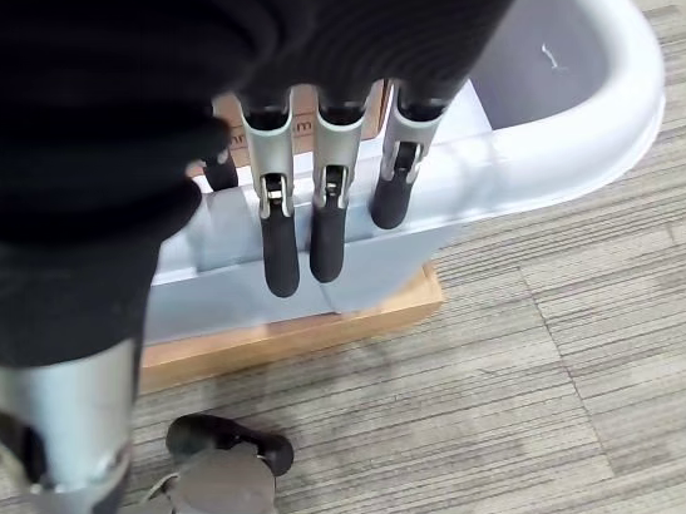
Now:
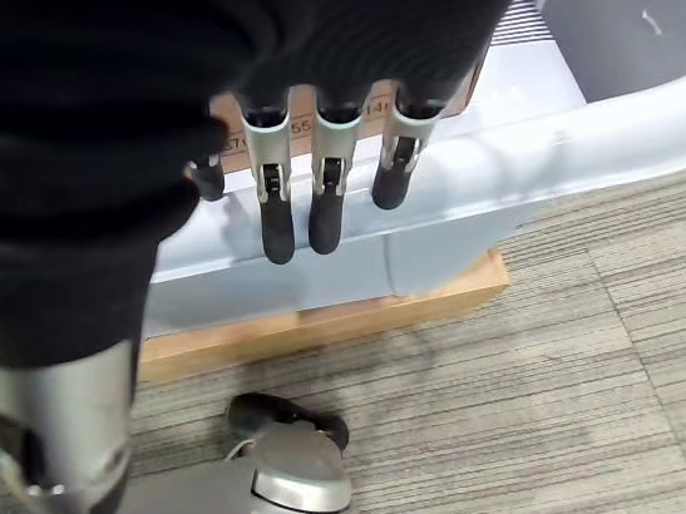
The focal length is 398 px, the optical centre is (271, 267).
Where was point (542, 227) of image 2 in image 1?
[478, 246]
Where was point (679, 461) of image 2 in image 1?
[605, 471]
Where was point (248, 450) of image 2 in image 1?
[173, 484]
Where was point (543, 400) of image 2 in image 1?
[481, 413]
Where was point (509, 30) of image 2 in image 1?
hidden
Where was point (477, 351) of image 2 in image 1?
[418, 366]
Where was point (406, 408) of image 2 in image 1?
[351, 424]
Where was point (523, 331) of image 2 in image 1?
[461, 346]
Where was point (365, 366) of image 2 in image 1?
[310, 383]
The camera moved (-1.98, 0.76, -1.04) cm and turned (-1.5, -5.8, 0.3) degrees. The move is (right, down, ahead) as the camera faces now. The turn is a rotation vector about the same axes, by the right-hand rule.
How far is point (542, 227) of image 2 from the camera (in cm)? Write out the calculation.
Match in image 1: (478, 246)
Lens distortion: small
Without the rotation = (478, 246) rotated by (1.5, 5.8, -0.3) degrees = (533, 233)
Shift in x = 533 − 542 = -9 px, too small to triangulate
Depth ≈ 57.5 cm
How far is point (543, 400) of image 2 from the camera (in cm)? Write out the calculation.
Match in image 1: (481, 413)
Lens distortion: small
Without the rotation = (481, 413) rotated by (1.5, 5.8, -0.3) degrees = (534, 409)
Shift in x = 534 − 543 = -9 px, too small to triangulate
Depth ≈ 51.6 cm
